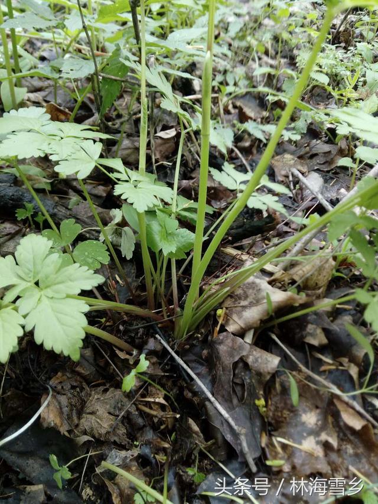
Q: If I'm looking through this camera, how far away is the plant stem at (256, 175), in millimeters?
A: approx. 328 millimeters
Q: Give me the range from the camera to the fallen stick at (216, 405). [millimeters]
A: approx. 389 millimeters
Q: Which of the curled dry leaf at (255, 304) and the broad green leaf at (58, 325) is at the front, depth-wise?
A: the broad green leaf
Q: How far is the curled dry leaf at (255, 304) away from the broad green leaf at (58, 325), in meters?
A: approx. 0.191 meters
